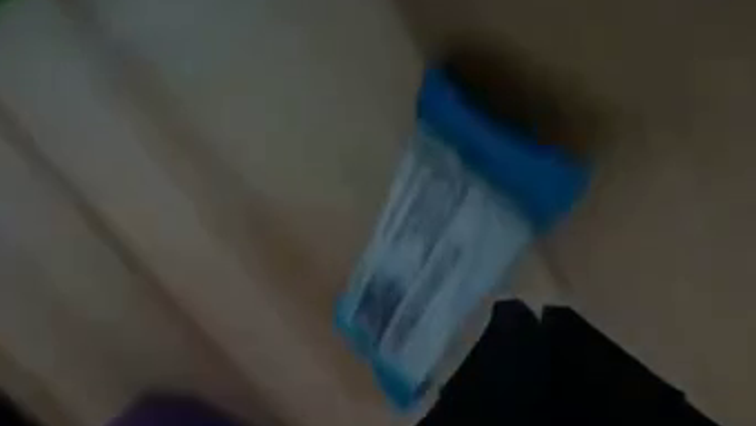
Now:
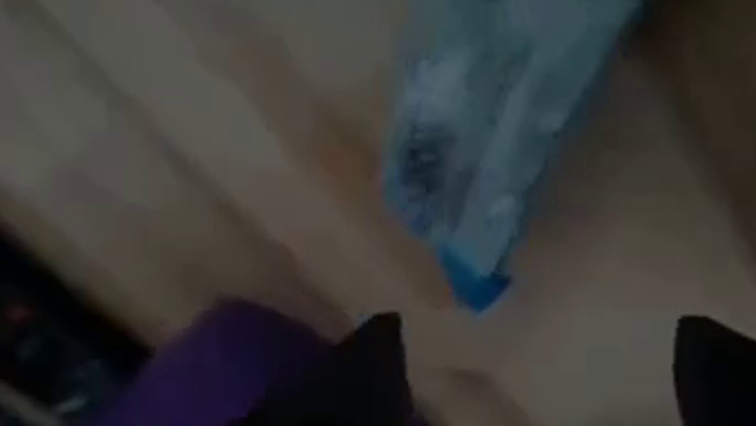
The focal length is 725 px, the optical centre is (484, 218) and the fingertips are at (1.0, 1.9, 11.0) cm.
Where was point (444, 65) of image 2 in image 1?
[407, 242]
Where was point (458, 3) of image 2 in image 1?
[420, 210]
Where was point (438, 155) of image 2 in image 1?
[390, 300]
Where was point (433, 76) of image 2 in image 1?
[396, 247]
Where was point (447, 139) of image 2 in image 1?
[399, 291]
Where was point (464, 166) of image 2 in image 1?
[410, 313]
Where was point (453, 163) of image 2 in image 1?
[401, 310]
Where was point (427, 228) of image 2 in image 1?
[370, 349]
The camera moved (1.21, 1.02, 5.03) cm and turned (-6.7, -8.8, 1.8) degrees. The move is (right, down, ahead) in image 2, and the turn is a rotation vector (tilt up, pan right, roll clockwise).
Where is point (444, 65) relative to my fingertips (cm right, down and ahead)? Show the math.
In image 1: (407, 242)
Lens distortion: small
With the camera's turn undone = (407, 242) rotated by (6.7, 8.8, -1.8) degrees = (518, 158)
Disparity in y = 158 − 65 = 93 px
Pixels from centre = 158 − 218 = -60 px
Depth = (focal length × move down − pixels from centre × move ahead) / disparity = (725 × 1.02 − (-60) × 5.03) / 93 = (739.5 − (-301.8)) / 93 = 1041.3 / 93 = 11.2 cm
Right of the camera = (x − centre x) × depth / focal length = (444 − 484) × 11.2 / 725 = -0.6 cm
Down from the camera = (y − centre y) × depth / focal length = (65 − 218) × 11.2 / 725 = -2.4 cm
Offset = (right, down, depth) − fingertips = (-0.6, -2.4, 11.2) − (1.0, 1.9, 11.0) = (-1.6, -4.3, 0.2) cm
Between the fingers? no
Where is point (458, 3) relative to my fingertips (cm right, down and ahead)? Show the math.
In image 1: (420, 210)
Lens distortion: small
With the camera's turn undone = (420, 210) rotated by (6.7, 8.8, -1.8) degrees = (530, 125)
Disparity in y = 125 − 3 = 122 px
Pixels from centre = 125 − 218 = -93 px
Depth = (focal length × move down − pixels from centre × move ahead) / disparity = (725 × 1.02 − (-93) × 5.03) / 122 = (739.5 − (-467.79)) / 122 = 1207.29 / 122 = 9.9 cm
Right of the camera = (x − centre x) × depth / focal length = (458 − 484) × 9.9 / 725 = -0.4 cm
Down from the camera = (y − centre y) × depth / focal length = (3 − 218) × 9.9 / 725 = -2.9 cm
Offset = (right, down, depth) − fingertips = (-0.4, -2.9, 9.9) − (1.0, 1.9, 11.0) = (-1.4, -4.8, -1.1) cm
Between the fingers? no
